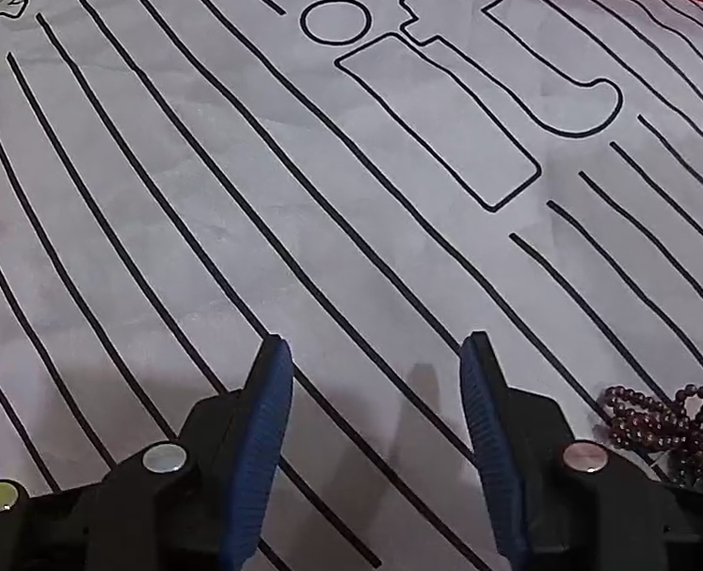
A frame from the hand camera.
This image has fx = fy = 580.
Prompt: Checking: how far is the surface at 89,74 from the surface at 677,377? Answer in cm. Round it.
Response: Looks like 22cm.

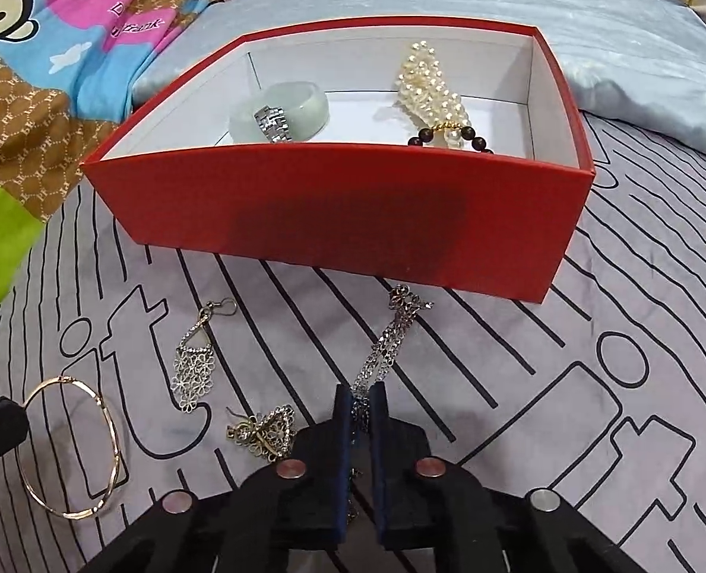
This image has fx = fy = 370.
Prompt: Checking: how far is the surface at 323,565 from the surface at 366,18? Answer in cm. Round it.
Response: Looks like 31cm.

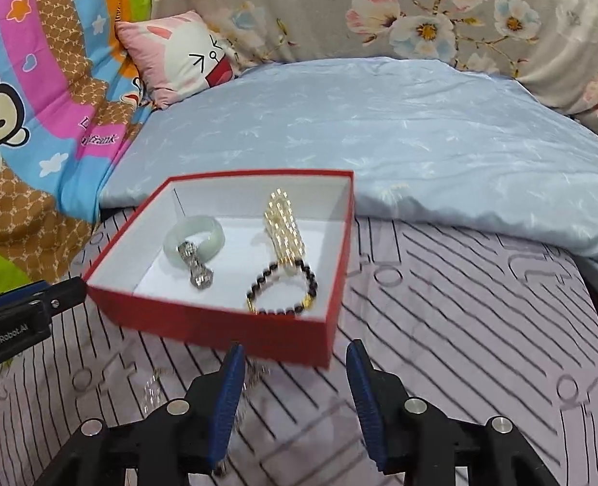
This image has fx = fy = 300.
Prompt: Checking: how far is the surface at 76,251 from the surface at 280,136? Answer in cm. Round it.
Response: Looks like 39cm.

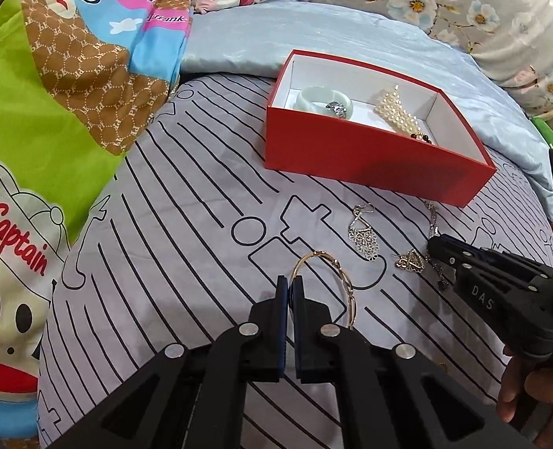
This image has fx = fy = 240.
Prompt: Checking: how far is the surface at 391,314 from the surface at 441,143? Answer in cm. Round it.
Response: Looks like 25cm.

